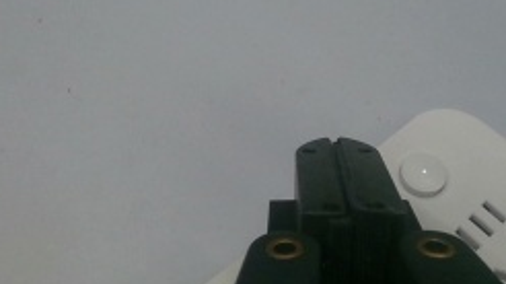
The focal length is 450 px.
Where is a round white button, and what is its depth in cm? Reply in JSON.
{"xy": [422, 173], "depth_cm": 13.6}
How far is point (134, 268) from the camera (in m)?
0.154
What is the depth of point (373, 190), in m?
0.082
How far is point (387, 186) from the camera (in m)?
0.084
